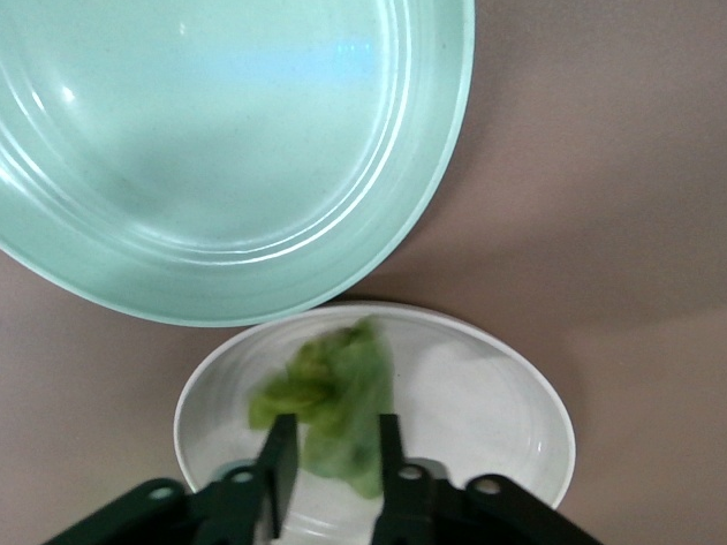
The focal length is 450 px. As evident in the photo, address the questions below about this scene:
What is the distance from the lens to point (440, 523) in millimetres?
104

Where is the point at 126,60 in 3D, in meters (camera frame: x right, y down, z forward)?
(-0.080, -0.072, 0.151)

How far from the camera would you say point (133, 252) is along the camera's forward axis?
0.179m

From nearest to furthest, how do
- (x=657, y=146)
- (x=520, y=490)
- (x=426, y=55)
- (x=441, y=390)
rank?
(x=520, y=490) < (x=426, y=55) < (x=657, y=146) < (x=441, y=390)

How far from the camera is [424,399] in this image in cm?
21.0

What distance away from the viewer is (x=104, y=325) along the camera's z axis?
0.712 feet

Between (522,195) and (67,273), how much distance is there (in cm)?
17.7

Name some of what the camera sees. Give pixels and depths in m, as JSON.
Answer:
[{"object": "green lettuce", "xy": [334, 399], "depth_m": 0.188}, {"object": "pale pink-beige plate", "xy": [492, 410], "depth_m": 0.209}, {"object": "mint green plate", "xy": [226, 144], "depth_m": 0.161}]

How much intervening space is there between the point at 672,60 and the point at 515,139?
0.175 ft

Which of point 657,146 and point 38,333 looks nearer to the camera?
point 657,146

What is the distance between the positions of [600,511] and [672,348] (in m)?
0.119

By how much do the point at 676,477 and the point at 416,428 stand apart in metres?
0.146

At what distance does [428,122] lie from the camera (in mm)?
140

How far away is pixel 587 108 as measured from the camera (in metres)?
0.153

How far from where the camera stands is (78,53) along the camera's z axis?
0.495 feet

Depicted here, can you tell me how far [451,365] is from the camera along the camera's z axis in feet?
0.643

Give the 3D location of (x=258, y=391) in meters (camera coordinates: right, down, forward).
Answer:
(-0.050, 0.057, 0.213)

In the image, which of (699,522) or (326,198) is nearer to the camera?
(326,198)
